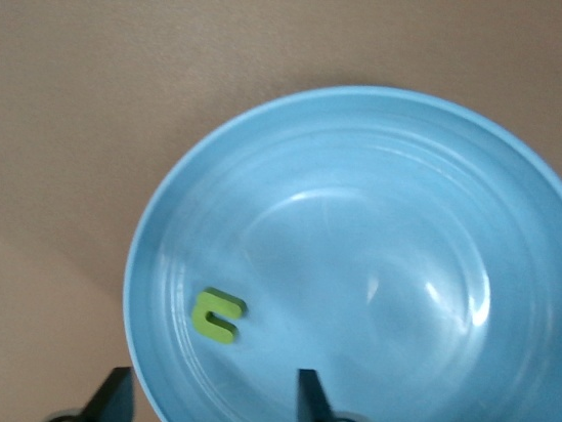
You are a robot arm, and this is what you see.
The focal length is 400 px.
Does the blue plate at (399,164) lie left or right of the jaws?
Right
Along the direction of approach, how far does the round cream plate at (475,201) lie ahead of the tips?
Round cream plate not visible
